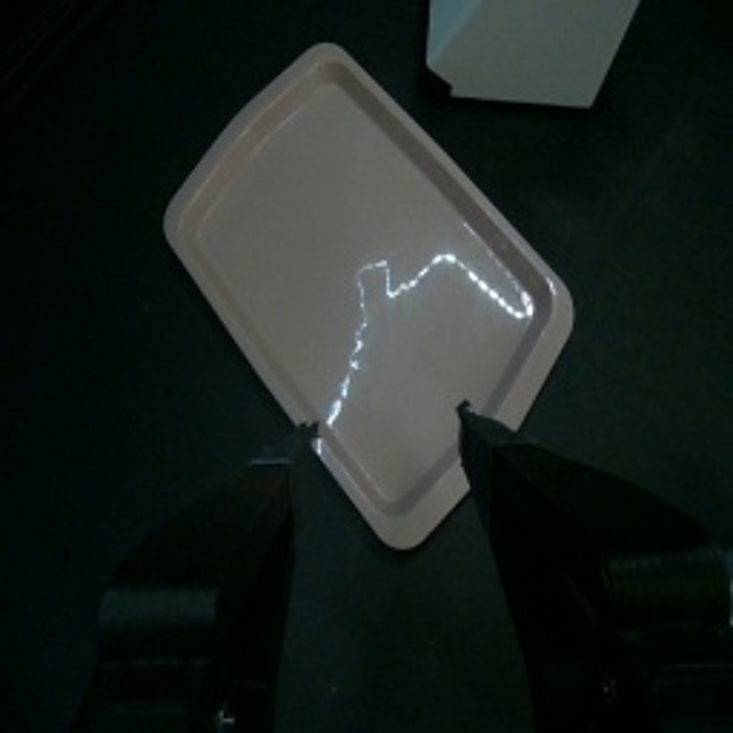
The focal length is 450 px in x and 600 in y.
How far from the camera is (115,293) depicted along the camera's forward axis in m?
0.287

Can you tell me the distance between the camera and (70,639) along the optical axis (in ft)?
0.808

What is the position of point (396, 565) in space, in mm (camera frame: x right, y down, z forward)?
(15, 78, 238)

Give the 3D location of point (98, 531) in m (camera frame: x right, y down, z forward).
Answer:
(-0.155, 0.070, 0.257)

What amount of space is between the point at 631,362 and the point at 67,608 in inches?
13.24

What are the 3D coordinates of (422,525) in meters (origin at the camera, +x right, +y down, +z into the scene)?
(0.028, 0.060, 0.233)

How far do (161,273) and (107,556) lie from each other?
13.2 centimetres

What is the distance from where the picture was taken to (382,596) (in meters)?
0.236

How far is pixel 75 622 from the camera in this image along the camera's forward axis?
0.248m

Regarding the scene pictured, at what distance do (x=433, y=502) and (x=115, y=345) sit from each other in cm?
20.7

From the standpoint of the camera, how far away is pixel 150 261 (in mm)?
289

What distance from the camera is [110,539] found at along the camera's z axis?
0.255 m

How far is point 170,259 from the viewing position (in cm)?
28.9

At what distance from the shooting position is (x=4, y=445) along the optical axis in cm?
27.2

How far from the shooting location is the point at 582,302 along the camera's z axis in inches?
10.39
